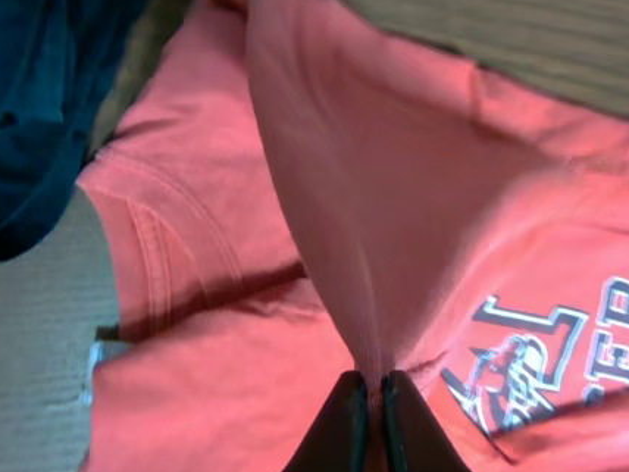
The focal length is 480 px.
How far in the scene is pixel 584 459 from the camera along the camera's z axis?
0.305m

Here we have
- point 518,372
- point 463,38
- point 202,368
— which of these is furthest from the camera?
point 518,372

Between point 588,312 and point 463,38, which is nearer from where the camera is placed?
point 463,38

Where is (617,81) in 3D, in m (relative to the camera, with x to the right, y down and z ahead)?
(0.196, -0.100, 0.283)

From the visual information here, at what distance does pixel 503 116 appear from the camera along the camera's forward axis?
0.268m

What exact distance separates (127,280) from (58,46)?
10.5 centimetres

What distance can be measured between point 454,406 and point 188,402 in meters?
0.152

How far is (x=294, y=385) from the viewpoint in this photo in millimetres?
250

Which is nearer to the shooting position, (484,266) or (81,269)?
(81,269)

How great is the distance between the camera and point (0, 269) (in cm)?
22.7

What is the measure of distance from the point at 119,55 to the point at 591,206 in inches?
10.98

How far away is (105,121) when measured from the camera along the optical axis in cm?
22.8

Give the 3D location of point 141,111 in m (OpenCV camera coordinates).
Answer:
(-0.077, -0.057, 0.226)

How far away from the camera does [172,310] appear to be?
242 millimetres

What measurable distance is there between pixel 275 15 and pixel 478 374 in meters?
0.232

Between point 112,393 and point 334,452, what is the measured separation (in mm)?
187

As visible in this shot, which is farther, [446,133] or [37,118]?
[446,133]

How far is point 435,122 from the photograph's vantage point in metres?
0.258

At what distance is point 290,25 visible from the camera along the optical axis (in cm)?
22.9

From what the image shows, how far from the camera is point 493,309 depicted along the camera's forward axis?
0.283m

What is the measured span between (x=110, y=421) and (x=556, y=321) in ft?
0.845

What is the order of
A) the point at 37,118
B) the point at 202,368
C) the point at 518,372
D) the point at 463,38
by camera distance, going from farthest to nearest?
1. the point at 518,372
2. the point at 463,38
3. the point at 202,368
4. the point at 37,118

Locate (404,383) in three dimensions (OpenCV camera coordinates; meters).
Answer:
(0.016, 0.026, 0.084)
